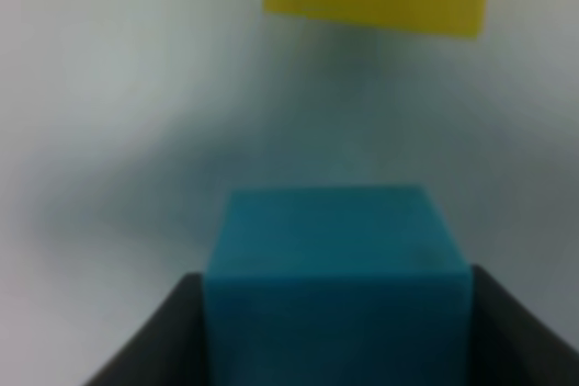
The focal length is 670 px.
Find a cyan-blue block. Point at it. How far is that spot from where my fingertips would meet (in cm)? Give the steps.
Where the fingertips would meet: pixel (317, 301), depth ≈ 12.0 cm
Cyan-blue block: pixel (339, 287), depth ≈ 10.7 cm
Forward = object depth − fingertip depth = 10.7 − 12.0 = -1.3 cm
Right of the fingertips ≈ 0.3 cm
Down from the fingertips ≈ -0.5 cm
Total distance = √(forward² + right² + down²) = √((-1.3)² + 0.3² + (-0.5)²) = 1.4 cm
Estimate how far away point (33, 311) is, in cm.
16.4
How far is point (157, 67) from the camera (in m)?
0.157
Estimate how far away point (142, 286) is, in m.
0.164
